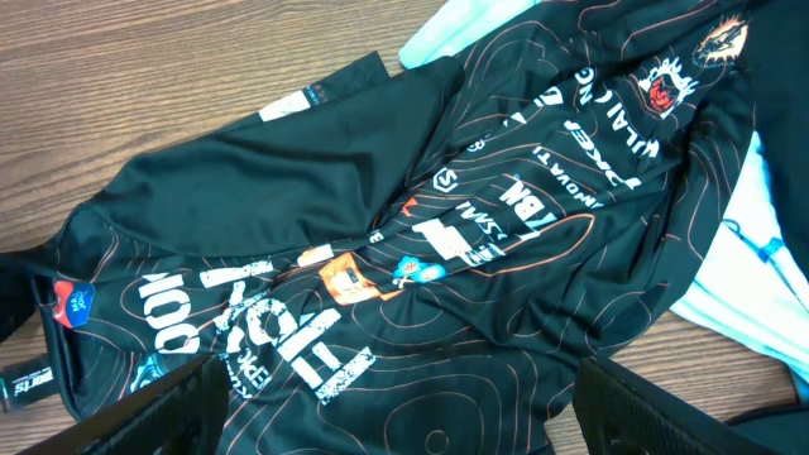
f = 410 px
Say the small tag at pixel <27, 378> is blown leftward. Does it drift toward the middle or the edge of the image?
The edge
If the small tag at pixel <27, 378> were pushed directly away from the centre of the photo, which way would it move in the image, right or left?
Left
